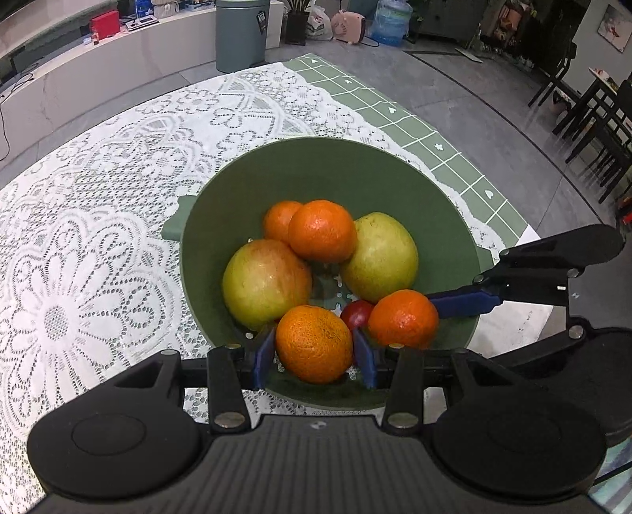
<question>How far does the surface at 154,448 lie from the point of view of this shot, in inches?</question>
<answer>About 2 in from the camera.</answer>
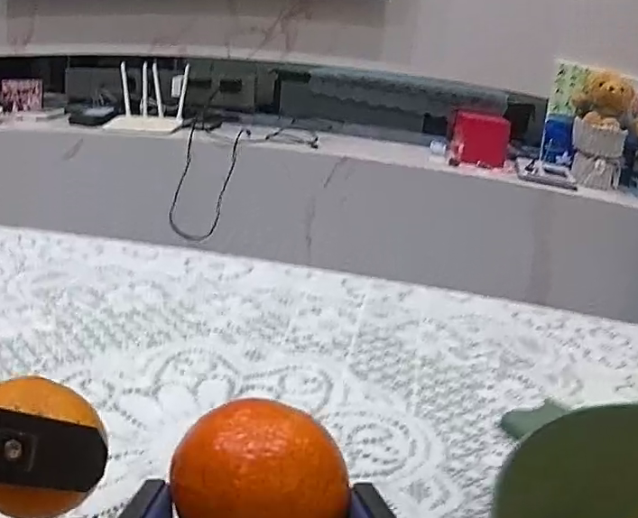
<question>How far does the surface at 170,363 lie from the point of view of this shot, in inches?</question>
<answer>About 17 in from the camera.</answer>
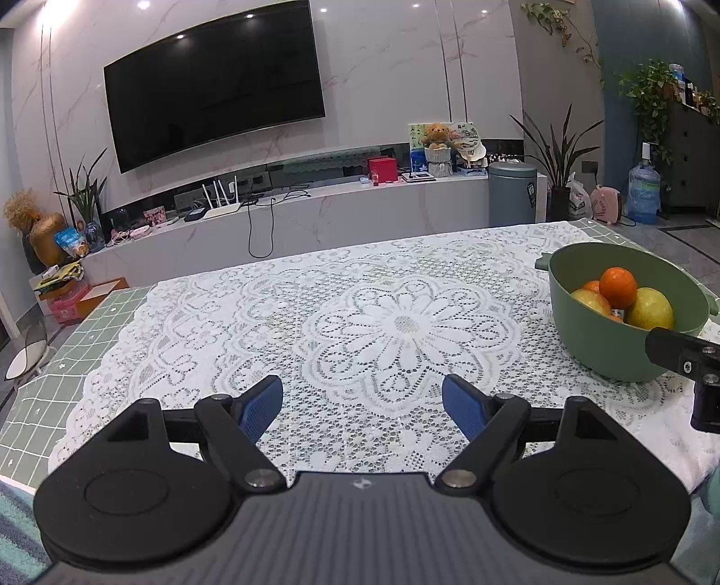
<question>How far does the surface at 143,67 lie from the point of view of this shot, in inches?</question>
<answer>About 48 in from the camera.</answer>
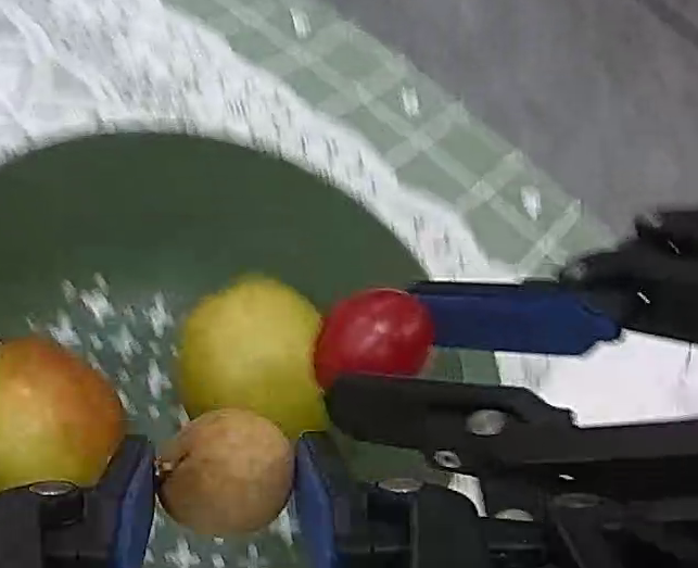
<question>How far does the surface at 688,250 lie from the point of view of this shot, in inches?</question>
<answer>About 8 in from the camera.</answer>
